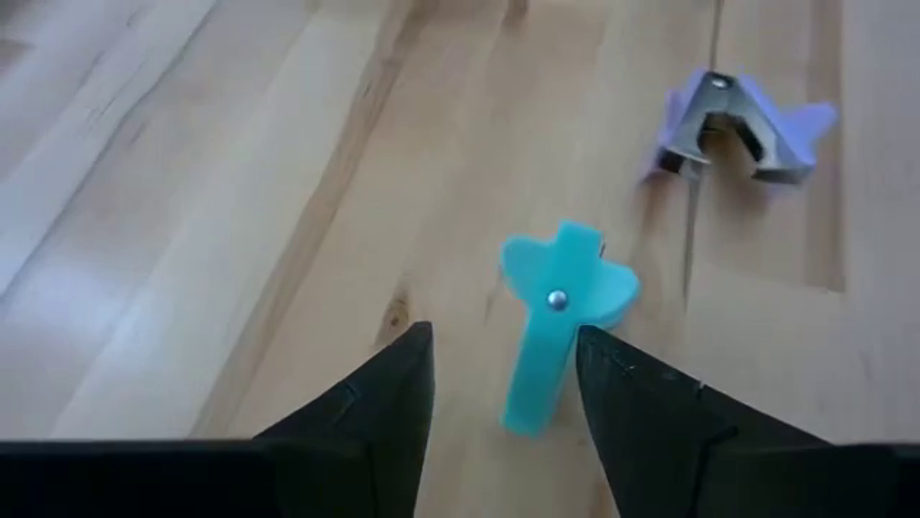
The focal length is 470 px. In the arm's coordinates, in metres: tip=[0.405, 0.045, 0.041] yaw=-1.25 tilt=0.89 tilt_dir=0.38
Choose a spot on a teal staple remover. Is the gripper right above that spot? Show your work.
Teal staple remover: pixel (577, 289)
Going straight down, the gripper lands at: (507, 364)
Offset right in the picture ≈ 0.019 m
Offset up in the picture ≈ 0.016 m
Picture right, in the arm's axes = (cos(yaw), sin(yaw)) = (cos(-1.25), sin(-1.25)) = (0.315, -0.949)
Picture up, in the arm's axes = (-sin(yaw), cos(yaw)) = (0.949, 0.315)
Move = offset right · picture right + offset up · picture up = 0.019 · (0.315, -0.949) + 0.016 · (0.949, 0.315) = (0.021, -0.013) m
Goal = tip + move = (0.405, 0.045) + (0.021, -0.013) = (0.426, 0.032) m
Length of the move = √(0.021² + (-0.013)²) = 0.025 m
Lined up (within 0.02 m)? 0.025 ≥ 0.02, so no
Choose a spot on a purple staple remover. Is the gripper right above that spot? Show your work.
Purple staple remover: pixel (720, 98)
Going straight down, the gripper lands at: (507, 364)
Offset right in the picture ≈ 0.076 m
Offset up in the picture ≈ 0.087 m
Picture right, in the arm's axes = (cos(yaw), sin(yaw)) = (cos(-1.25), sin(-1.25)) = (0.315, -0.949)
Picture up, in the arm's axes = (-sin(yaw), cos(yaw)) = (0.949, 0.315)
Move = offset right · picture right + offset up · picture up = 0.076 · (0.315, -0.949) + 0.087 · (0.949, 0.315) = (0.107, -0.045) m
Goal = tip + move = (0.405, 0.045) + (0.107, -0.045) = (0.512, 0.000) m
Length of the move = √(0.107² + (-0.045)²) = 0.116 m
Lined up (within 0.02 m)? 0.116 ≥ 0.02, so no
